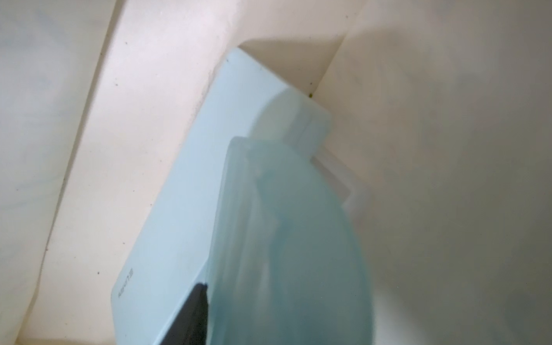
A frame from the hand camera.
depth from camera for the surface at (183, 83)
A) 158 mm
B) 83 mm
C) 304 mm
A
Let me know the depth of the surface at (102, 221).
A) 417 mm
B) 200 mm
B
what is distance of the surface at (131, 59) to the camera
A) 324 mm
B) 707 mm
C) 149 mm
C
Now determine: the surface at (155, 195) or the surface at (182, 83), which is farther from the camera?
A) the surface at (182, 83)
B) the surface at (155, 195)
B
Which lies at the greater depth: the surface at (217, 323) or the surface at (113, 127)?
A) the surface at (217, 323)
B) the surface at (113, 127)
B
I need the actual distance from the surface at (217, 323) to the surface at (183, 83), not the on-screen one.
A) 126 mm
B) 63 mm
A
